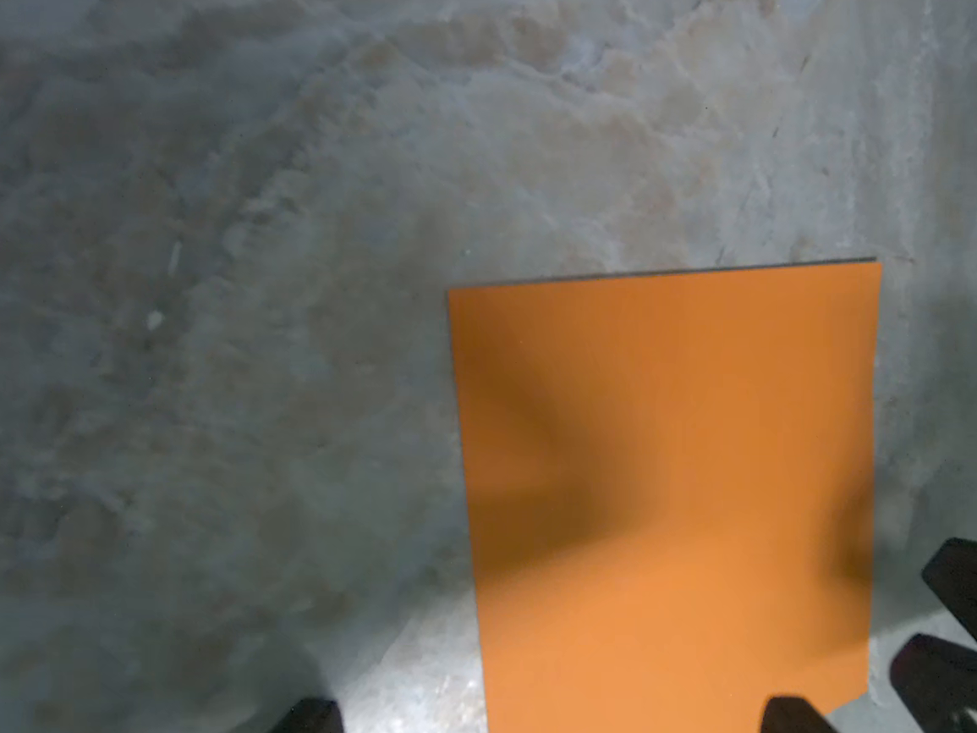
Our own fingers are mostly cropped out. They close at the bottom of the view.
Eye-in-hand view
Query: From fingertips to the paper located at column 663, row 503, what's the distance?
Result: About 5.3 cm.
